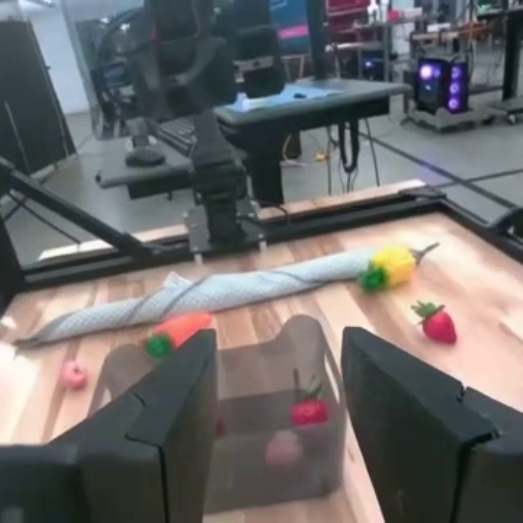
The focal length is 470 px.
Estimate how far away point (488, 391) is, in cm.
42.1
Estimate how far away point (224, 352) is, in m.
0.447
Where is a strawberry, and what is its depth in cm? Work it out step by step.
Pixel: (439, 329)
Opposite edges: (427, 303), (446, 344)
Size in the image = sqrt((446 - 427)**2 + (344 - 303)**2) = 45 px
Physical size ~ 4.6 cm
Depth = focal length * physical size / size in the image = 470 * 4.6 / 45 = 48.0 cm
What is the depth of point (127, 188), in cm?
112.7
